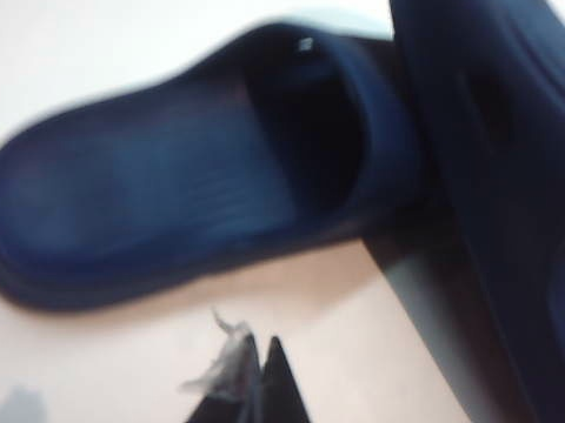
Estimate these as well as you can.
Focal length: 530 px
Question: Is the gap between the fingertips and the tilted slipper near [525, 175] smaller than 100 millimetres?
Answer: nope

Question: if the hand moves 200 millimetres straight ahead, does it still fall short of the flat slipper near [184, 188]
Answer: nope

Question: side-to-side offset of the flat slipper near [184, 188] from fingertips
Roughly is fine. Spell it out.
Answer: forty-nine millimetres to the left

